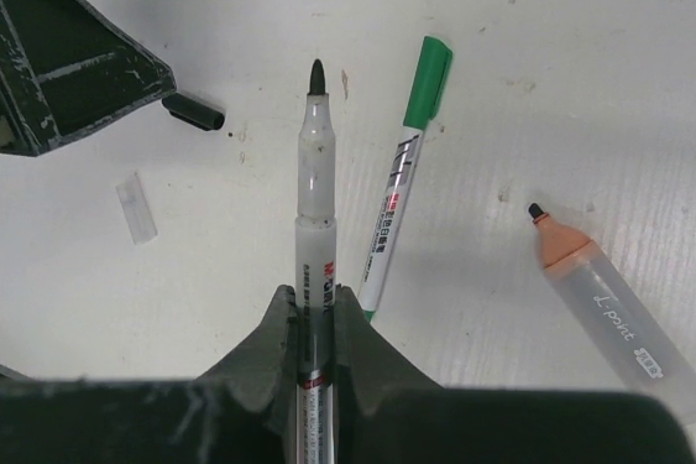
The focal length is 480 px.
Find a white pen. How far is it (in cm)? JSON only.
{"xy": [314, 225], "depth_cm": 11.0}
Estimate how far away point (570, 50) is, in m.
0.205
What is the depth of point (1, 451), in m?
0.031
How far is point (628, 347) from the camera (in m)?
0.191
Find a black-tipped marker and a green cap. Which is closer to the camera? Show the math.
Black-tipped marker: pixel (319, 85), depth ≈ 11.0 cm
Green cap: pixel (435, 61), depth ≈ 22.1 cm
Comparison: 11.0 < 22.1
Answer: black-tipped marker
